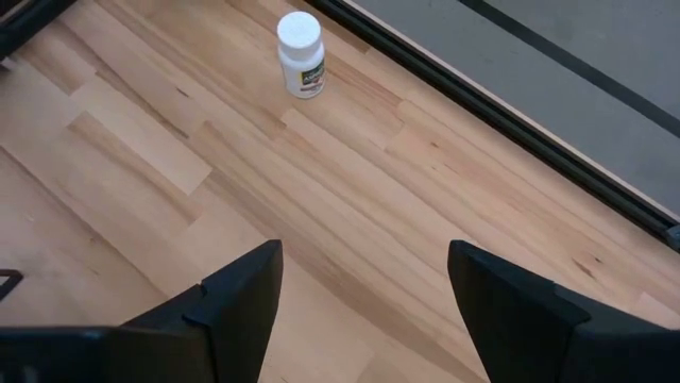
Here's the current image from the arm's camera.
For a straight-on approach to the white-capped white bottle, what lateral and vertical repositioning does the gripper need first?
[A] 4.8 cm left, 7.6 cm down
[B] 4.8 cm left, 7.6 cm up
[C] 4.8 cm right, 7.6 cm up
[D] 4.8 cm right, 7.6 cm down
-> B
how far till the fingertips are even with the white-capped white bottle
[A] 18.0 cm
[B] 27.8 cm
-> B
